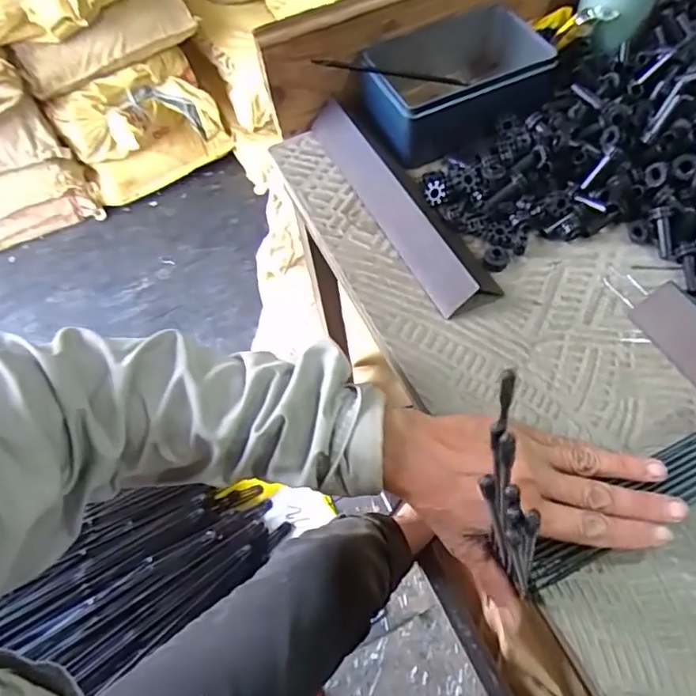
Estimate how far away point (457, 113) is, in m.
0.471
